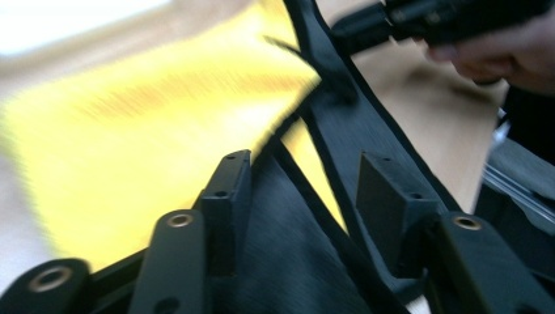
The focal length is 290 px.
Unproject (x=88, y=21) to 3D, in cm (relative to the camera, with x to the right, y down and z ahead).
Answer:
(-13.8, -9.9, 20.4)

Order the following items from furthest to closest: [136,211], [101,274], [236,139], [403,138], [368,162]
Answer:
[403,138] > [236,139] > [136,211] > [368,162] > [101,274]

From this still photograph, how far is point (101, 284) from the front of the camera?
6.1 cm

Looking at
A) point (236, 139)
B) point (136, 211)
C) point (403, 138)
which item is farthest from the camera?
point (403, 138)

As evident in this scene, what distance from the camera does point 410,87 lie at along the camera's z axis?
27.0cm

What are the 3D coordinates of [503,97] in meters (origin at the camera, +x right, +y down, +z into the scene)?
(0.231, -0.062, 0.289)

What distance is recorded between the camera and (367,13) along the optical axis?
8.67 inches

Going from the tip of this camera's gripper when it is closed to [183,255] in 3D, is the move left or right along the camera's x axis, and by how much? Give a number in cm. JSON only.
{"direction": "left", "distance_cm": 2.9}

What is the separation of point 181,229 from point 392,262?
5.8 cm

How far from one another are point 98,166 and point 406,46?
0.314m

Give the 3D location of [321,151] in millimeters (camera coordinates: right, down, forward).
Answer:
(30, -4, 199)

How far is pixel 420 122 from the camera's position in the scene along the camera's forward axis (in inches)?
9.55

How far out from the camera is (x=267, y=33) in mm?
249

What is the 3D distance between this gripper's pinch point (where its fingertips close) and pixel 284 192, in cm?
6.3

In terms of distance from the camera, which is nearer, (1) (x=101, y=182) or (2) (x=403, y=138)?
(1) (x=101, y=182)

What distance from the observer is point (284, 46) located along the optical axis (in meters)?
0.240

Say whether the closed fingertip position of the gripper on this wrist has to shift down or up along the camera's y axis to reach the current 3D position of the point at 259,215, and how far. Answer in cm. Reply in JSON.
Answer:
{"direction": "down", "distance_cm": 2.6}

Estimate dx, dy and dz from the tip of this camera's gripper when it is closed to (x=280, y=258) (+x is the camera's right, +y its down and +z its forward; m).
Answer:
(-0.008, 0.047, 0.039)

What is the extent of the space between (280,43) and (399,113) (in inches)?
4.65

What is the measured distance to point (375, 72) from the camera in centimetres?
27.1

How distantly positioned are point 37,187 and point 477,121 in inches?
12.98

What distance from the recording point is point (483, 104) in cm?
27.6

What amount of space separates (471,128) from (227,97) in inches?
8.46

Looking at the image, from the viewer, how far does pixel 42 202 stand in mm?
140

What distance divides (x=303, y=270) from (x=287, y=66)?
0.151 meters

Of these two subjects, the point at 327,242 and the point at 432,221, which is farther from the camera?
the point at 327,242
